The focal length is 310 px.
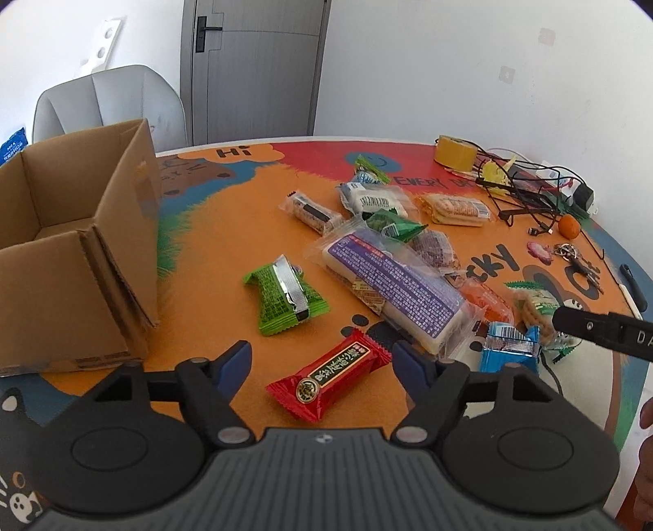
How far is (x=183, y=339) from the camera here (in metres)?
0.178

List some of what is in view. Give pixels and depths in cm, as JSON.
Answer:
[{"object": "open cardboard box", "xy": [74, 244], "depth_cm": 9.0}, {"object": "long purple pack", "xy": [392, 286], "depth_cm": 20.1}, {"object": "green foil snack", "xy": [285, 298], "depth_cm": 18.8}, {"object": "grey chair", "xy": [105, 101], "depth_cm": 58.6}, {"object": "round cartoon-print table", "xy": [212, 229], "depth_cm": 27.2}, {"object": "red wrapped snack", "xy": [331, 375], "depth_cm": 15.3}]

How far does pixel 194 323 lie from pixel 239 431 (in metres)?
0.145

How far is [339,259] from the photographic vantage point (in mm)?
226

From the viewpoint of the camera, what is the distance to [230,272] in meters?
0.230

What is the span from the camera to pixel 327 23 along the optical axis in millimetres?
1423

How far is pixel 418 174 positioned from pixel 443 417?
449mm

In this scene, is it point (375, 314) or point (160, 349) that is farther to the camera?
point (375, 314)

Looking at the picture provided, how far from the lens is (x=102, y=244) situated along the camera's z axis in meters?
0.104

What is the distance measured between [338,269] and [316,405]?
0.113 metres

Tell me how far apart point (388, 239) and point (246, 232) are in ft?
0.425

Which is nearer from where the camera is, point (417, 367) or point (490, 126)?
point (417, 367)

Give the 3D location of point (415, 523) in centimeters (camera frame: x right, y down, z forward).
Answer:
(1.5, 4.0, 3.5)

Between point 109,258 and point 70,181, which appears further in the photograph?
point 70,181

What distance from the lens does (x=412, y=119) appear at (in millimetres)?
1084

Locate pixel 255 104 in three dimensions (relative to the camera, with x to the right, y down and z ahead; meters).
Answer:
(-0.418, -1.057, 1.659)

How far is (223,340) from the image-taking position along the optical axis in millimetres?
183

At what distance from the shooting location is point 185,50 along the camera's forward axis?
1229mm
